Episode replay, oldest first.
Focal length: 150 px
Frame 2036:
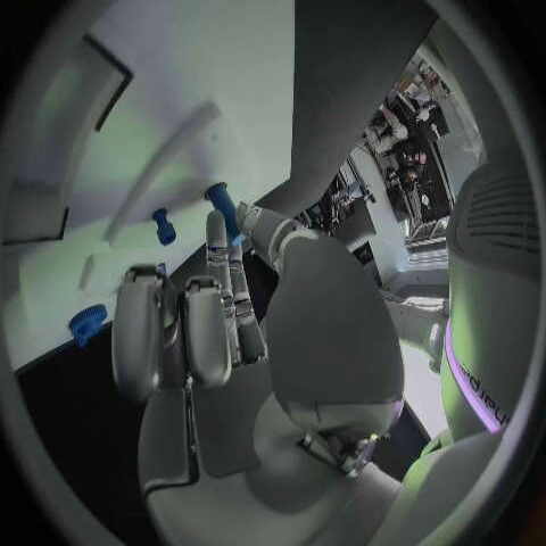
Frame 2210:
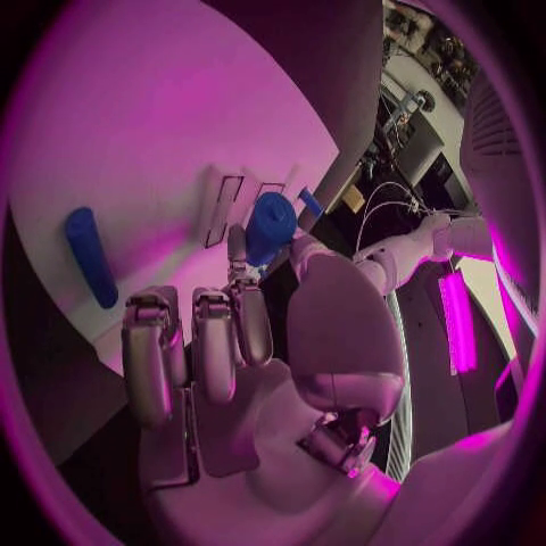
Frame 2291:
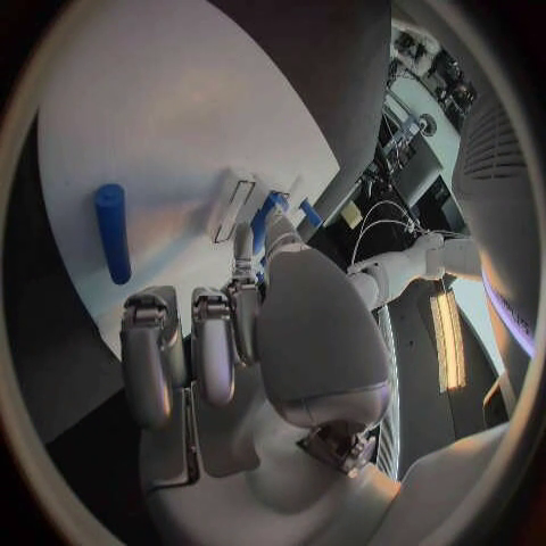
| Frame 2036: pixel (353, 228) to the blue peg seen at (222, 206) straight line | 1.488 m |
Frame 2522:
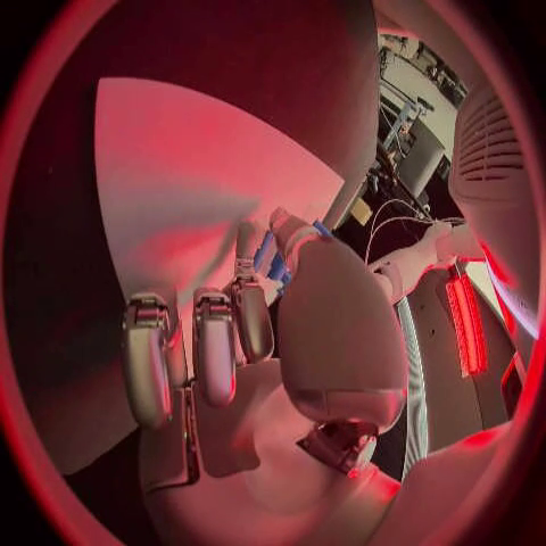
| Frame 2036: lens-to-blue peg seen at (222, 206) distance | 0.117 m |
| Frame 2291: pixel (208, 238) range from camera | 0.144 m |
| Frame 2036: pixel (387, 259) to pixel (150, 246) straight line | 3.281 m |
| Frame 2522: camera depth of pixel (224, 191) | 0.089 m |
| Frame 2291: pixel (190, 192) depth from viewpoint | 0.090 m |
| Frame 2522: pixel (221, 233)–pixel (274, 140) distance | 0.067 m |
